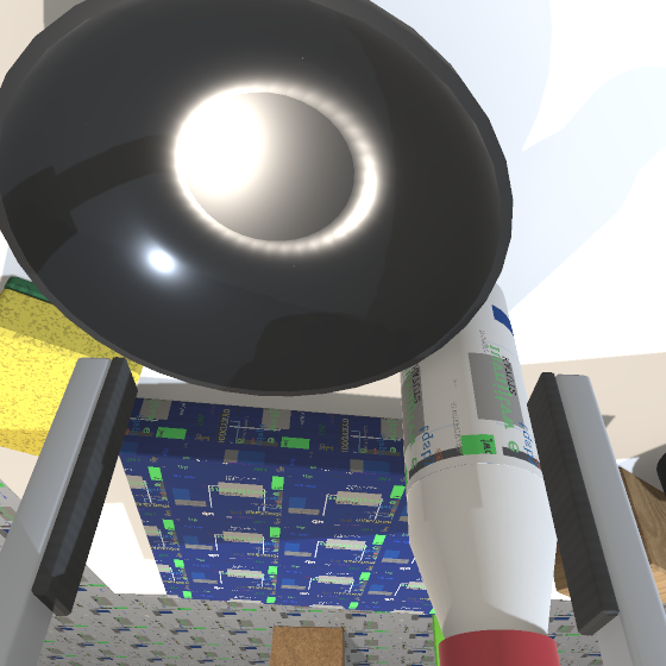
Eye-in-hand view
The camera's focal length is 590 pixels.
Q: How much distance separates the camera from the bowl @ (252, 189)? Reply in plain English.
A: The distance between the lens and the bowl @ (252, 189) is 0.192 metres.
Q: How far does the camera sit from the spot at pixel (228, 394)? Reply in plain English.
A: In camera coordinates, the spot at pixel (228, 394) has a depth of 0.285 metres.
Q: Looking at this photo, what's the depth of the box @ (274, 506)? Reply in plain English.
A: The depth of the box @ (274, 506) is 0.304 metres.
Q: distance the spot at pixel (230, 129) and the bottle @ (479, 497)
Reply in plain English.
A: The Euclidean distance from the spot at pixel (230, 129) to the bottle @ (479, 497) measures 0.127 metres.
Q: Estimate the distance from the camera to the bottle @ (479, 497). Reply in plain English.
A: Looking through the camera, the bottle @ (479, 497) is about 0.161 metres away.
